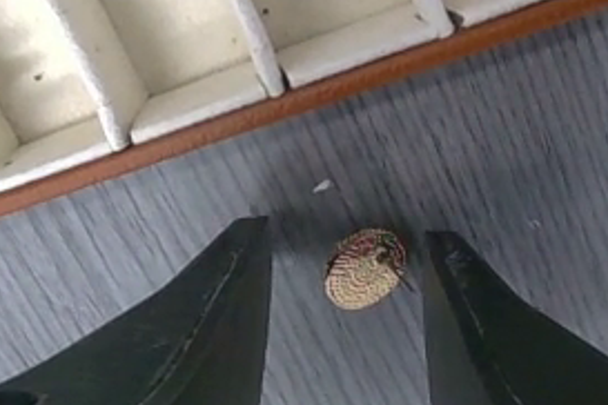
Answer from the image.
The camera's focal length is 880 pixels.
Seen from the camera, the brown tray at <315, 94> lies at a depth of 11.7 cm.
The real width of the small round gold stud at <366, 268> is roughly 1.4 cm.
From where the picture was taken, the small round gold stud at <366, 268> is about 14.6 cm away.
